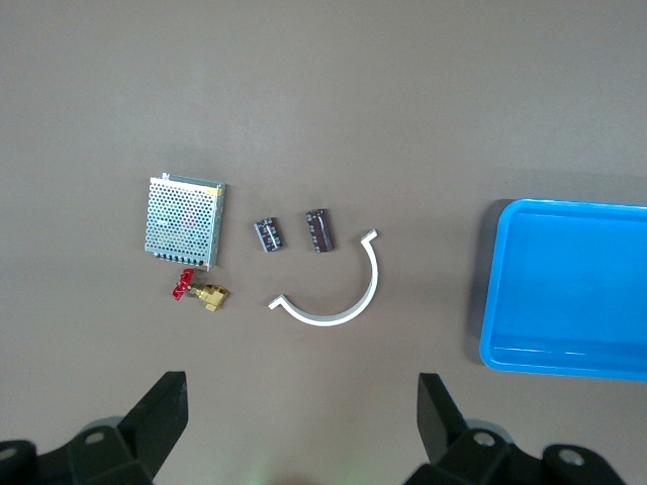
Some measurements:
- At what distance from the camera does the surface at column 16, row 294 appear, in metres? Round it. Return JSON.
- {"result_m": 0.64}
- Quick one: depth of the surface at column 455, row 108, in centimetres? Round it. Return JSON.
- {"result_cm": 56}
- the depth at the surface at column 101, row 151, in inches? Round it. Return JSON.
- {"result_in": 23}
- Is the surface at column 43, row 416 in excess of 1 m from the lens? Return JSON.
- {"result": false}
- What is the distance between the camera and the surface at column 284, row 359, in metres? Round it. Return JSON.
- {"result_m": 0.64}
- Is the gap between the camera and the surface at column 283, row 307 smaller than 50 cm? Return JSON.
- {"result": false}
